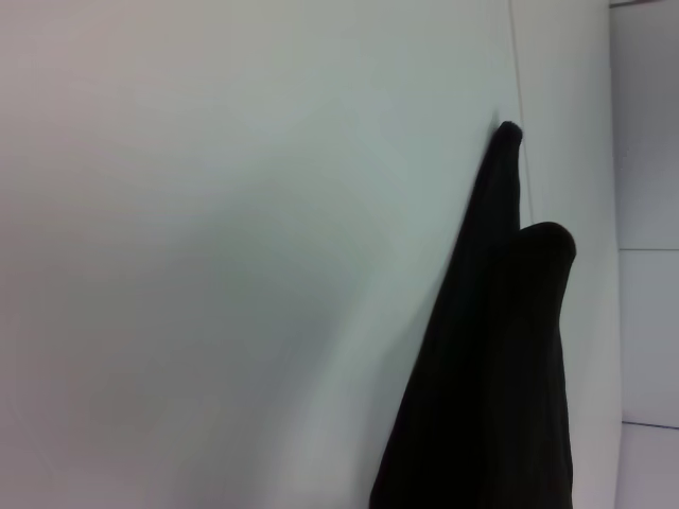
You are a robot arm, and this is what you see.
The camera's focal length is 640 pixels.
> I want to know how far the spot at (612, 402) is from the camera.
Around 39.8 in
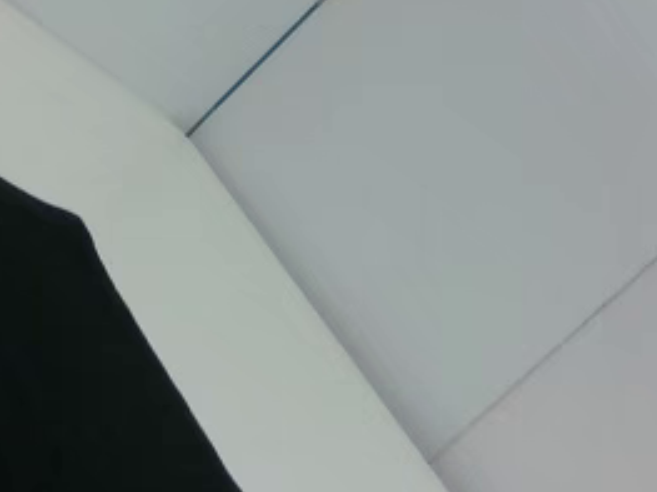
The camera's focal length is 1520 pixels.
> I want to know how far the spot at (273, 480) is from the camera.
Around 30.5 in
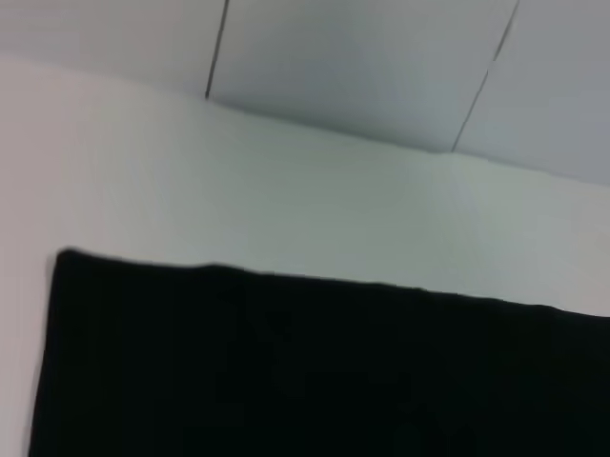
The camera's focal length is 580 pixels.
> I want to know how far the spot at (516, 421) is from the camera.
Around 15.4 in
